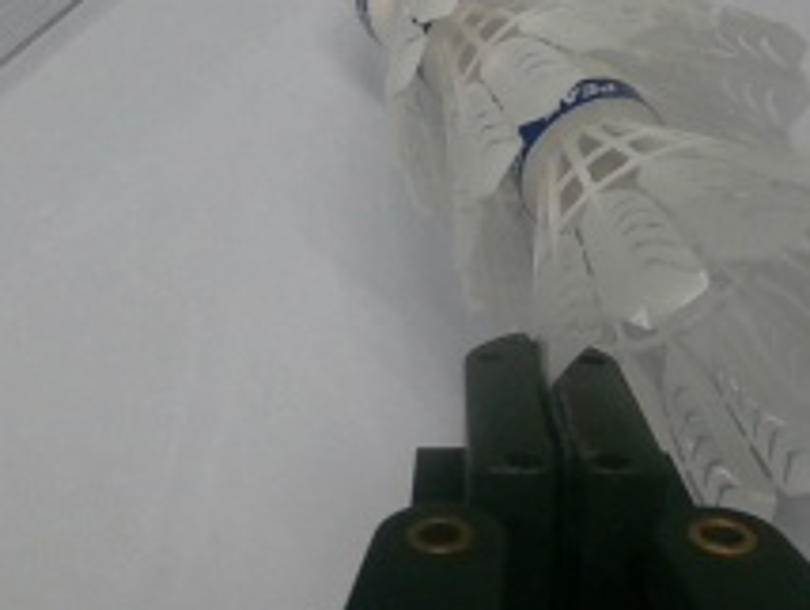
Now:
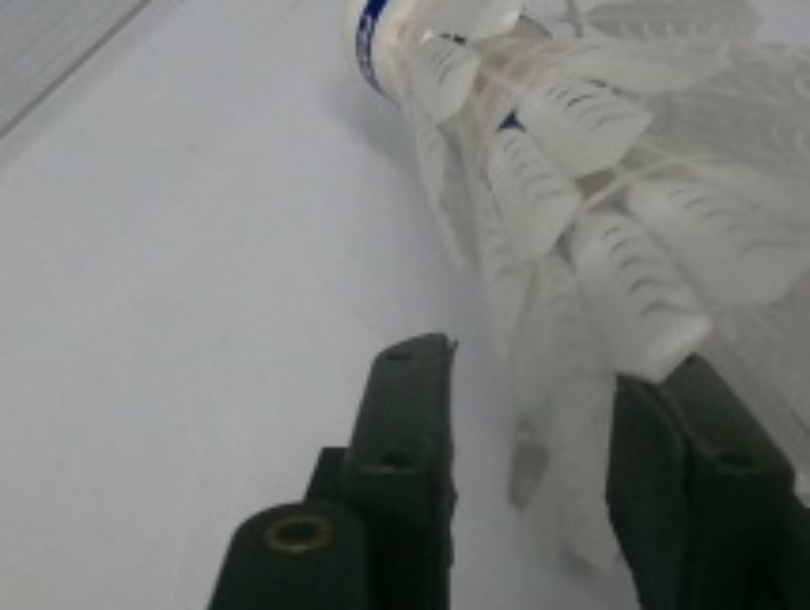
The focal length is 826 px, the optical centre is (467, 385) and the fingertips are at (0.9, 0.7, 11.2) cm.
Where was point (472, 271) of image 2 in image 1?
[439, 212]
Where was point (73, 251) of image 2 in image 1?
[87, 160]
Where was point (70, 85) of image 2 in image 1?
[86, 7]
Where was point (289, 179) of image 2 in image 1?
[291, 105]
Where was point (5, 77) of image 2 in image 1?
out of view
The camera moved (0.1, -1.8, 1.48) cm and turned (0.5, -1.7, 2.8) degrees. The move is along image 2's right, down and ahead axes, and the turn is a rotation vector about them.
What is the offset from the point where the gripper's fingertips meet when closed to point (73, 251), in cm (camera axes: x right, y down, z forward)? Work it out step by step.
Same point in image 1: (87, 160)
Lens distortion: small
Corrected for the turn = (87, 160) rotated by (-0.5, 1.7, -2.8) degrees = (107, 189)
Shift in y = 189 − 251 = -62 px
Pixels from centre = 189 − 385 = -196 px
Depth = (focal length × move down − pixels from centre × move ahead) ÷ shift = (826 × (-1.8) − (-196) × 1.48) ÷ (-62) = (-1486.8 − (-290.08)) ÷ (-62) = -1196.72 ÷ (-62) = 19.3 cm
Right of the camera = (x − centre x) × depth ÷ focal length = (73 − 467) × 19.3 ÷ 826 = -9.2 cm
Down from the camera = (y − centre y) × depth ÷ focal length = (251 − 385) × 19.3 ÷ 826 = -3.1 cm
From the fingertips = (right, down, depth) − fingertips = (-9.2, -3.1, 19.3) − (0.9, 0.7, 11.2) = (-10.1, -3.8, 8.1) cm
If I closed now, would that point be between the fingertips? no
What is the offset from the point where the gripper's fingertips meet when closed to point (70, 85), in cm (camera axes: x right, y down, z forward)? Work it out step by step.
Same point in image 1: (86, 7)
Lens distortion: small
Corrected for the turn = (86, 7) rotated by (-0.5, 1.7, -2.8) degrees = (99, 39)
Shift in y = 39 − 85 = -46 px
Pixels from centre = 39 − 385 = -346 px
Depth = (focal length × move down − pixels from centre × move ahead) ÷ shift = (826 × (-1.8) − (-346) × 1.48) ÷ (-46) = (-1486.8 − (-512.08)) ÷ (-46) = -974.72 ÷ (-46) = 21.2 cm
Right of the camera ≈ -10.4 cm
Down from the camera ≈ -7.8 cm
From the fingertips = (right, down, depth) − fingertips = (-10.4, -7.8, 21.2) − (0.9, 0.7, 11.2) = (-11.3, -8.5, 10.0) cm
If I closed now, would that point be between the fingertips? no
